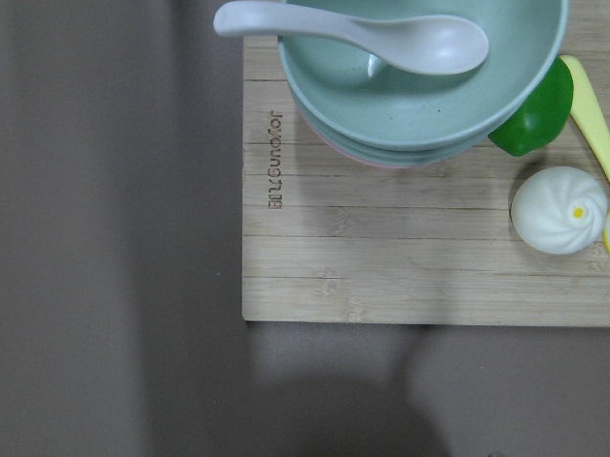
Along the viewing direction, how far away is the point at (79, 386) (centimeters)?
35.8 centimeters
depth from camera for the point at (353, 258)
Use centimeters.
33.0 centimeters
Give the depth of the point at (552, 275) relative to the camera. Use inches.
13.0 inches
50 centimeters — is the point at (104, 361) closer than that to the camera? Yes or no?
yes
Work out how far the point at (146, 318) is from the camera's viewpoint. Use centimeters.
35.3 centimeters
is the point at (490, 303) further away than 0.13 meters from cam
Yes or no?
yes
